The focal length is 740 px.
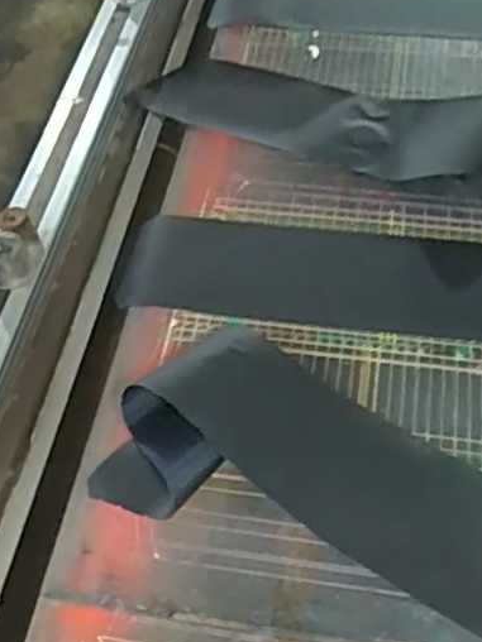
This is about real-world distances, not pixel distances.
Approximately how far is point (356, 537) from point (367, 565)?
2.0 cm

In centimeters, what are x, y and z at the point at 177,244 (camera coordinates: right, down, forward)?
(-5.4, -6.4, 64.1)

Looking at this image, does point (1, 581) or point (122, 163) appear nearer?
point (1, 581)

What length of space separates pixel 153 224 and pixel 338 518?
310 mm

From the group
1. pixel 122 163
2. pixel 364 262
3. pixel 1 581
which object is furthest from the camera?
pixel 122 163

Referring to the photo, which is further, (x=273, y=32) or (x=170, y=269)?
(x=273, y=32)

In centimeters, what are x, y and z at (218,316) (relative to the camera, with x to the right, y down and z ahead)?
(-1.8, -0.3, 59.8)

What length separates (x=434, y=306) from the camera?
23.01 inches

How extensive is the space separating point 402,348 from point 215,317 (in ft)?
0.489

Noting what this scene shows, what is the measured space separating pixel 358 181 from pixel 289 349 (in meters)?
0.179

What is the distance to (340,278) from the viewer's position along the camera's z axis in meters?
0.608

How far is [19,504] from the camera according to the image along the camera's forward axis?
530 mm

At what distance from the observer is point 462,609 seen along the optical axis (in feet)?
1.497

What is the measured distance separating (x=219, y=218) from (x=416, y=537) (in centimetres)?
32.0

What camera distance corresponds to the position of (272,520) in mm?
500

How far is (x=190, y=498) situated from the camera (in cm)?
50.9

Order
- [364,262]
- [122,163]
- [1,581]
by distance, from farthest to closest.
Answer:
[122,163] → [364,262] → [1,581]

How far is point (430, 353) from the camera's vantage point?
56.6cm

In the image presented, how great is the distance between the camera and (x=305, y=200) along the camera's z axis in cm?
65.7

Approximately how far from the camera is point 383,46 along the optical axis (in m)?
0.758

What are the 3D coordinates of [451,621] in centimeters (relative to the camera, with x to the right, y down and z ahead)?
(13.2, 18.9, 45.3)

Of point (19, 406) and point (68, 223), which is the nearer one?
point (19, 406)

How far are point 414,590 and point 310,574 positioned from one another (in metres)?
0.068
